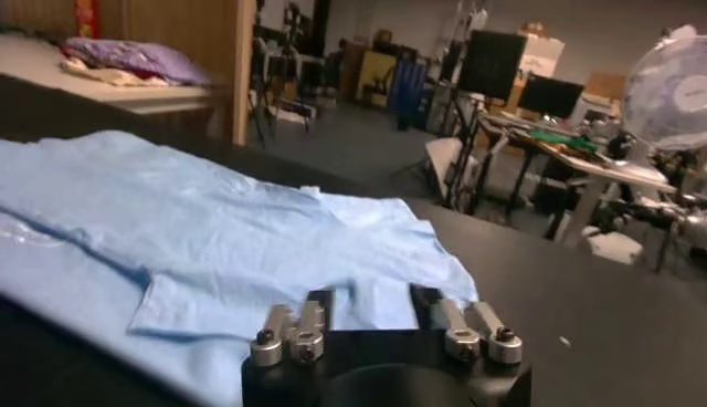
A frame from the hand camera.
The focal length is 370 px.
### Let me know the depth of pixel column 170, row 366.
21.5 centimeters

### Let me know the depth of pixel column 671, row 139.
116.2 centimeters

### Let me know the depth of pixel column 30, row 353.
21.2 centimeters

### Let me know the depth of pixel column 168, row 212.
37.1 centimeters

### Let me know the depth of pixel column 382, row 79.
737.4 centimeters

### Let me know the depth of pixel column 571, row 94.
340.8 centimeters

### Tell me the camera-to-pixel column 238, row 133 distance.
112.2 centimeters

